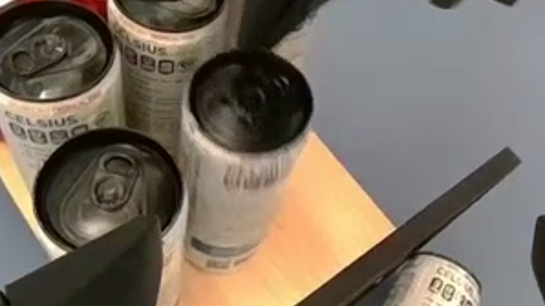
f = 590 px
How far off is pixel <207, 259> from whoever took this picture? Pixel <207, 259> lies at roughly 35.1 centimeters from the camera.
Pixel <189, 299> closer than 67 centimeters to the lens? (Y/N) Y.
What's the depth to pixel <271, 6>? The distance from the camera to pixel <271, 6> is 25.3 centimeters.
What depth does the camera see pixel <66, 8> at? The scene depth at pixel <66, 8> is 25.9 centimeters.
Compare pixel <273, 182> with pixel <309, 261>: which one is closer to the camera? From the camera's viewpoint, the closer of pixel <273, 182> and pixel <309, 261> is pixel <273, 182>.
